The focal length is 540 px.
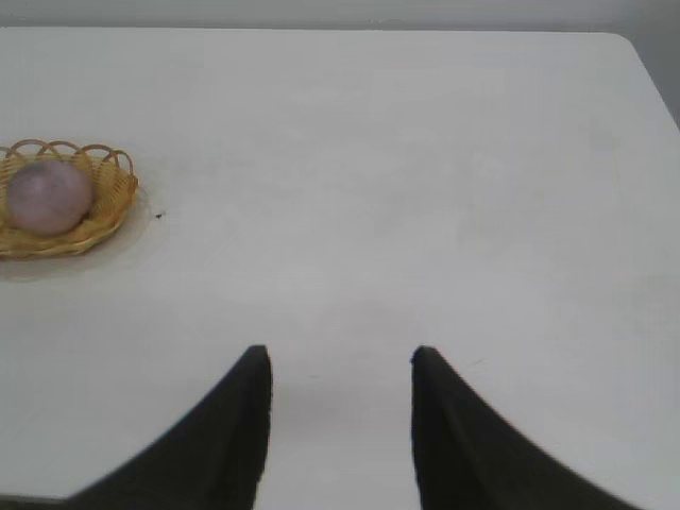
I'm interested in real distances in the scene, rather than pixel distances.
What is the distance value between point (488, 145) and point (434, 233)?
0.122 metres

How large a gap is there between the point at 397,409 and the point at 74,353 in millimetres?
211

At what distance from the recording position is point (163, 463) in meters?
0.076

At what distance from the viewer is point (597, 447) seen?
32.1 cm

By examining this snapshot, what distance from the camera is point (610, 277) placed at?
15.81 inches

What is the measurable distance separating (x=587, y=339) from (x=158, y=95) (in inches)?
17.00

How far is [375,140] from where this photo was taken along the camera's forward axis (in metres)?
0.494

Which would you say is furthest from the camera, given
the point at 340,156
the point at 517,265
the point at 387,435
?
the point at 340,156

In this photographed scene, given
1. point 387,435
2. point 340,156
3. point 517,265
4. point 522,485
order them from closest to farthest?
point 522,485 < point 387,435 < point 517,265 < point 340,156

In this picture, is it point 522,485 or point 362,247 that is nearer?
point 522,485

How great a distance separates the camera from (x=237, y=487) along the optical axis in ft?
0.291

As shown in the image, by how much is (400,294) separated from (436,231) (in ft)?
0.221

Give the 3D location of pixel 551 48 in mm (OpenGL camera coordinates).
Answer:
(228, 214, -603)

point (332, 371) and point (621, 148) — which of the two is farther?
point (621, 148)

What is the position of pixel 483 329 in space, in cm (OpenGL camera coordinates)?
(9.6, -5.9, -37.3)

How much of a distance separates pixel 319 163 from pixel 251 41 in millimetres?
215

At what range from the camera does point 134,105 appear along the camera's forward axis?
51.9 centimetres

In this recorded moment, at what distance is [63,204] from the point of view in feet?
1.326

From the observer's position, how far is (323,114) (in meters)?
0.518

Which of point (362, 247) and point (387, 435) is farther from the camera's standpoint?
point (362, 247)

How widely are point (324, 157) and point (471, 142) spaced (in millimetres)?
135

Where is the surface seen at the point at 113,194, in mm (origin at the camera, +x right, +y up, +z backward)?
(-182, 38, -433)

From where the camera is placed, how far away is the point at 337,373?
1.153 feet
